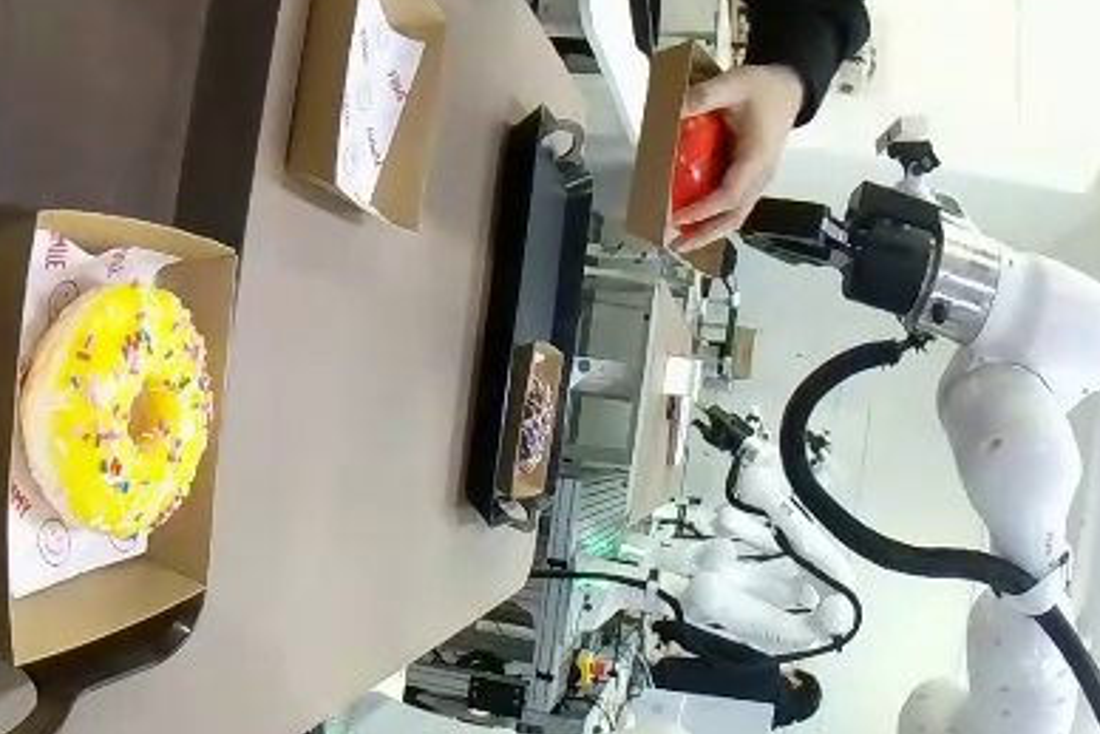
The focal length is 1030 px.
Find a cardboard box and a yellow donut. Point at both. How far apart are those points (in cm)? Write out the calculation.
Cardboard box: pixel (100, 602), depth ≈ 37.3 cm
Yellow donut: pixel (117, 403), depth ≈ 33.5 cm
Offset across the image ≈ 7.3 cm
Depth offset = 37.3 − 33.5 = 3.8 cm
Distance = √(offset across the image² + depth offset²) = √(7.3² + 3.8²) = 8.2 cm
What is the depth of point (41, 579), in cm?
35.7
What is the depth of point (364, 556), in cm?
69.4
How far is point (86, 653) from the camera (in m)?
0.376
